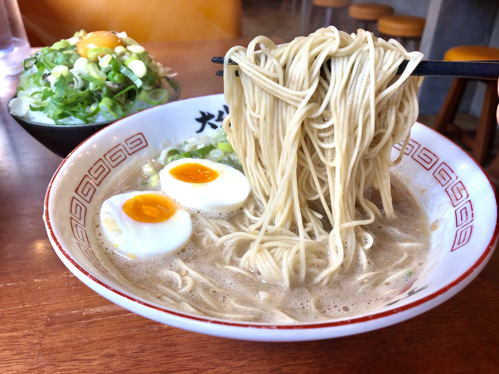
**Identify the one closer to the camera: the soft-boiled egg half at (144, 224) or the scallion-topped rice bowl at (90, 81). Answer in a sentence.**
Between the soft-boiled egg half at (144, 224) and the scallion-topped rice bowl at (90, 81), the one more in the foreground is the soft-boiled egg half.

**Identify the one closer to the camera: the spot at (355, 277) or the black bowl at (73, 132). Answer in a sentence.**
Between the spot at (355, 277) and the black bowl at (73, 132), the one more in the foreground is the spot at (355, 277).

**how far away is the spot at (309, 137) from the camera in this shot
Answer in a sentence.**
As far as I can tell, the spot at (309, 137) is 231 millimetres from the camera.

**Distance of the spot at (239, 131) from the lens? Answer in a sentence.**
The spot at (239, 131) appears at a camera distance of 243 millimetres.

